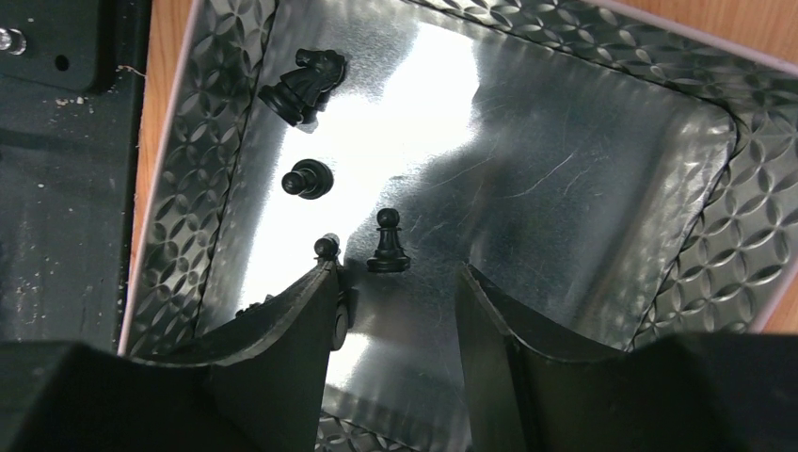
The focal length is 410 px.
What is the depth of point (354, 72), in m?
0.15
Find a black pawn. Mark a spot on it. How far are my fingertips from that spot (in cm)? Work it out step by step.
Where the fingertips would meet: pixel (378, 272), depth ≈ 14.9 cm
Black pawn: pixel (389, 261), depth ≈ 15.3 cm
Forward = object depth - fingertip depth = 15.3 - 14.9 = 0.4 cm
Right of the fingertips ≈ 0.4 cm
Down from the fingertips ≈ -0.4 cm
Total distance = √(forward² + right² + down²) = √(0.4² + 0.4² + (-0.4)²) = 0.7 cm
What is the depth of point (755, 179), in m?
0.12
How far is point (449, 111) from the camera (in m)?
0.15
